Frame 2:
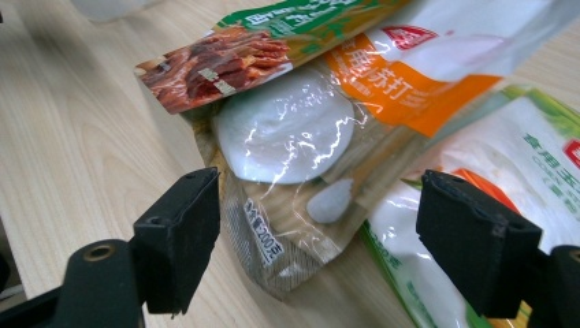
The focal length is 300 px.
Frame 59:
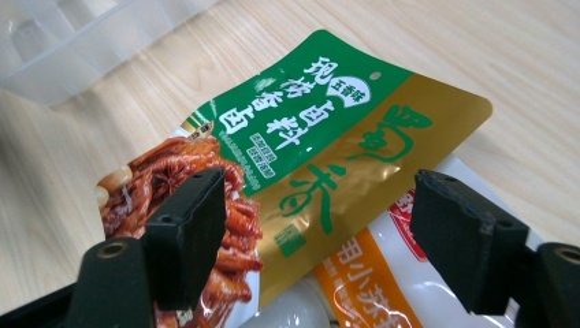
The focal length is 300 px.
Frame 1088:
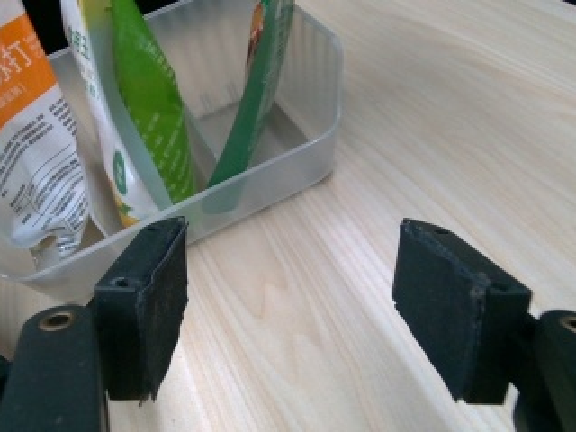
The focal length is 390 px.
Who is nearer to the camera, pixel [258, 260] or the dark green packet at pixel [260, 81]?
dark green packet at pixel [260, 81]
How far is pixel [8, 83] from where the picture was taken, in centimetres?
19.8
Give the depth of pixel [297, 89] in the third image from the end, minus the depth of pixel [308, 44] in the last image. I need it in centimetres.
-7.8
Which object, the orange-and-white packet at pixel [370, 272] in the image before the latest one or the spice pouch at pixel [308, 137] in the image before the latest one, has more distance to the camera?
spice pouch
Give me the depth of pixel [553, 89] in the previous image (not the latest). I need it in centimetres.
21.6
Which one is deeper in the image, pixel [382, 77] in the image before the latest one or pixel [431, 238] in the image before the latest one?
pixel [382, 77] in the image before the latest one
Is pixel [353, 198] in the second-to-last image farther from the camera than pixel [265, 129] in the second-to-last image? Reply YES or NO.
NO
